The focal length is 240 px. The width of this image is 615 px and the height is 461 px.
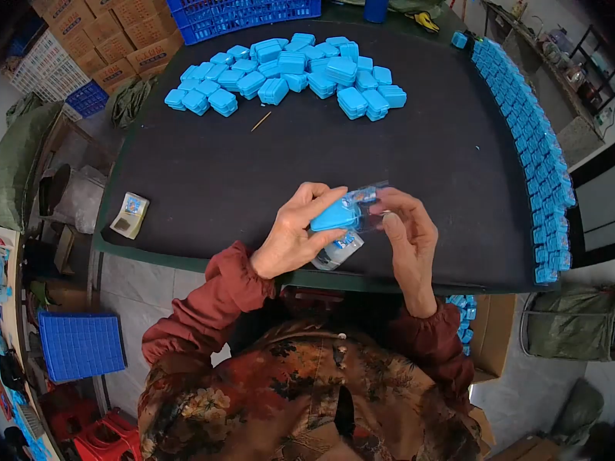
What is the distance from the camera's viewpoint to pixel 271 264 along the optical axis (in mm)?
272

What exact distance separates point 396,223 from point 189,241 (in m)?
0.331

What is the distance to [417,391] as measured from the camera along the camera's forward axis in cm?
21.3

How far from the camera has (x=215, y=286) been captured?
0.287m

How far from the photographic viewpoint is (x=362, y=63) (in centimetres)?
43.2

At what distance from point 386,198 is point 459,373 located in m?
0.277

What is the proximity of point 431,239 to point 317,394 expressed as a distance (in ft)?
0.678

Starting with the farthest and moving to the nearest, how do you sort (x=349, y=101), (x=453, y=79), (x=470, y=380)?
(x=453, y=79), (x=349, y=101), (x=470, y=380)

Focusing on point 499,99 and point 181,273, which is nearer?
point 499,99

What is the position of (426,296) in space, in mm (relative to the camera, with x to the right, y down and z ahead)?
(149, 82, 260)

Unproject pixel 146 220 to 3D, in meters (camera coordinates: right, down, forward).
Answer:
(-0.318, -0.022, 0.389)

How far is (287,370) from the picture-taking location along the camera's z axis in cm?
23.3

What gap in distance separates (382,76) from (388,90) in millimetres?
46

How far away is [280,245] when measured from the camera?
26.5 cm

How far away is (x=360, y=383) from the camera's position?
0.760ft

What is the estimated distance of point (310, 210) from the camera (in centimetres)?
26.3

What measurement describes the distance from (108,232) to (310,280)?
0.433m

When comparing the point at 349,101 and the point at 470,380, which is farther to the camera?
the point at 349,101

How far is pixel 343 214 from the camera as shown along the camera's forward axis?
0.908ft

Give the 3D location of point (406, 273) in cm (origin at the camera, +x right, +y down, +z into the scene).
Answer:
(11.0, 4.7, 24.2)

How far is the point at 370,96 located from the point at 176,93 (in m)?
0.436

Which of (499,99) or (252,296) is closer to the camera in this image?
(252,296)

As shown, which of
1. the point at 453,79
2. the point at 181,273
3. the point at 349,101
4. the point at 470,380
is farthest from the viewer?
the point at 181,273
